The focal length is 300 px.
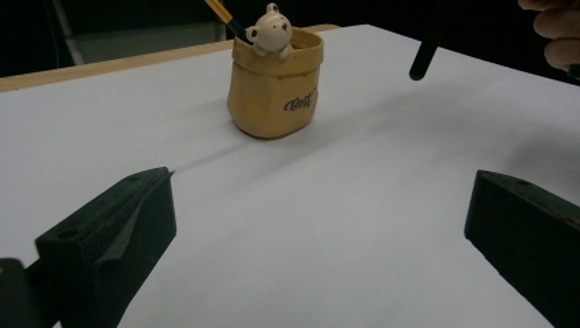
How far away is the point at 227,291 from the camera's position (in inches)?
6.10

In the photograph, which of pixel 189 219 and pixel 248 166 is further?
pixel 248 166

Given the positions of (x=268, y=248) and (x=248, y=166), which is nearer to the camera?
(x=268, y=248)

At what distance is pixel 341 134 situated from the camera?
0.283m

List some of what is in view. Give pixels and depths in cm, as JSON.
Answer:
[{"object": "pencil", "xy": [223, 14], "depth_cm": 22.5}, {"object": "cup", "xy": [274, 88], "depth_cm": 23.5}]

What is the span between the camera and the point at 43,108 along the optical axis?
28.0cm

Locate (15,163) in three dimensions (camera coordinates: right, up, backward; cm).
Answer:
(-20.4, 0.1, -21.8)

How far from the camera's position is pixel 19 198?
192 millimetres

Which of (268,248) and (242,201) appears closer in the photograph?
(268,248)

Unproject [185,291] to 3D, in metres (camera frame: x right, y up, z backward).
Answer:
(-0.055, -0.066, -0.153)

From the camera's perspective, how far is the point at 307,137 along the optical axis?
0.904 ft

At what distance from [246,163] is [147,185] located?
0.536ft

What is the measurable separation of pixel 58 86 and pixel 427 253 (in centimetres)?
38.5

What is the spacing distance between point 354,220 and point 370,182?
4.4cm

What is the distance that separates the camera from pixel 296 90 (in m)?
0.246

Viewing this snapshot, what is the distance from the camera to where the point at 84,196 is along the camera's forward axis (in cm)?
19.8

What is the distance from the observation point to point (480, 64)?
46.9 centimetres

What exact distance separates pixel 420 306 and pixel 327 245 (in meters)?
0.059
